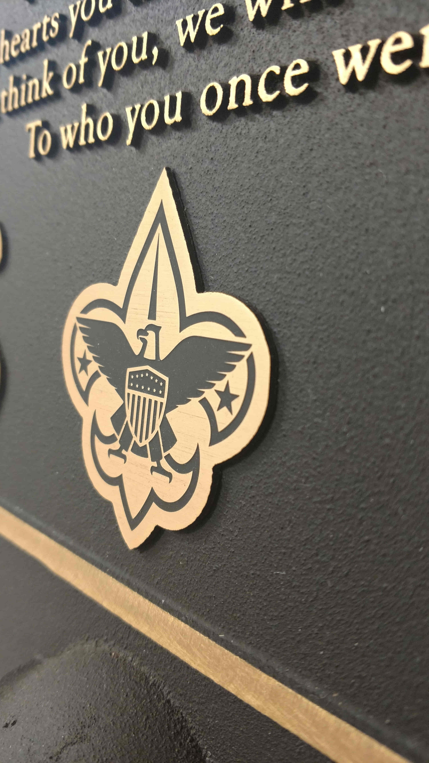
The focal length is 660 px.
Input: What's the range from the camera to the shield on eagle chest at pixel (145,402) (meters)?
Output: about 0.135 m
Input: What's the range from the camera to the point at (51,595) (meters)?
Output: about 0.166 m
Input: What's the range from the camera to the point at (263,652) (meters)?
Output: about 0.116 m
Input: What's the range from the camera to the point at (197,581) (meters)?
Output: about 0.127 m
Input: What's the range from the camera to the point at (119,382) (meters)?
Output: about 0.141 m
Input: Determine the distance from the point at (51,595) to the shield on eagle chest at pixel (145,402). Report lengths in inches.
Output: about 2.5 in
